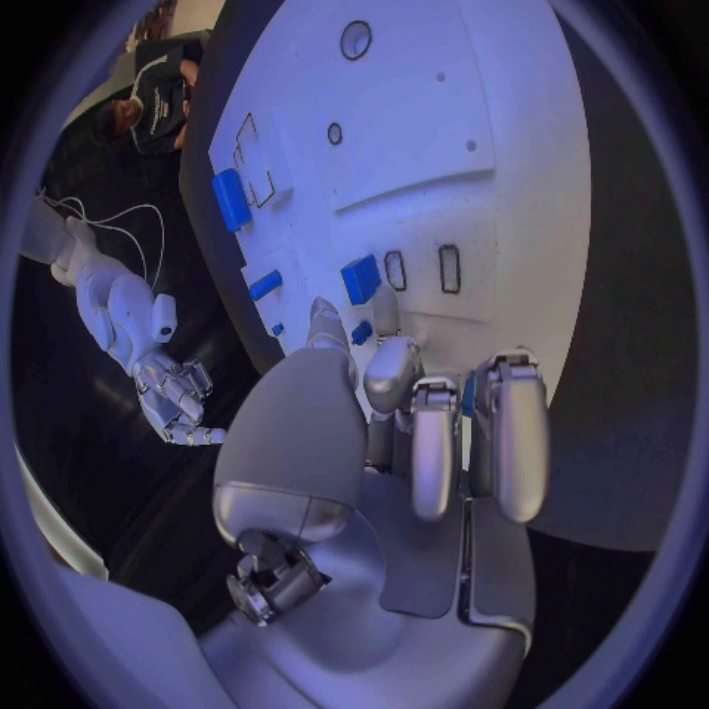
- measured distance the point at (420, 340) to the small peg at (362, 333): 52 mm
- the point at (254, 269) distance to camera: 245 mm
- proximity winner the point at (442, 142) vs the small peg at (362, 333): The point at (442, 142)
